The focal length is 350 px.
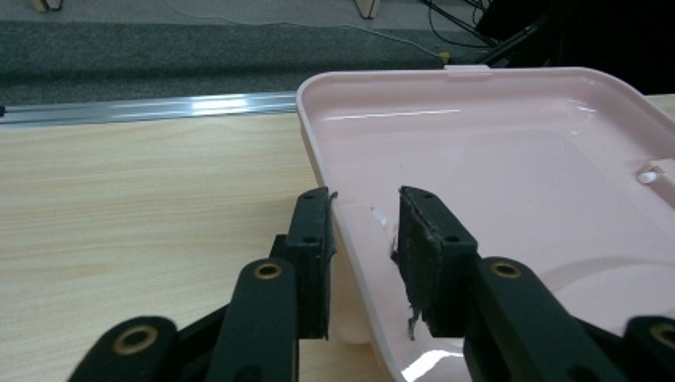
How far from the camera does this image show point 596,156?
201 mm

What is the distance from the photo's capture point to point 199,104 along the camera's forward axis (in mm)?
1056

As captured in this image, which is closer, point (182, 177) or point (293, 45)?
point (182, 177)

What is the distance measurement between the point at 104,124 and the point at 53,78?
1.065 m

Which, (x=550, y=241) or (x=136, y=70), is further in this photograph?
(x=136, y=70)

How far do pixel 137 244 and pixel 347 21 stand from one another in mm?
1488

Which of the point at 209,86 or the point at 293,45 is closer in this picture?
the point at 209,86

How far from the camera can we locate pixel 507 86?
0.686 ft

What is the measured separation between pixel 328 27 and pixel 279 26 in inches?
8.06

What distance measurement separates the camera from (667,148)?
0.196m

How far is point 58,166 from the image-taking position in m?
0.230

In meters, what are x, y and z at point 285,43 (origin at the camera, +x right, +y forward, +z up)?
(-0.198, 1.318, 0.565)

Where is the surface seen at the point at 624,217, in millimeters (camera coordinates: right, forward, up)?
(146, 175, -13)

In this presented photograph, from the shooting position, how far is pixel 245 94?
3.686 ft

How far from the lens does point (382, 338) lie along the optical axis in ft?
0.308

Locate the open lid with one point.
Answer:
(510,159)

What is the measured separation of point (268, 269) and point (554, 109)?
0.227 metres

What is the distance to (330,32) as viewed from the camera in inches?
55.60
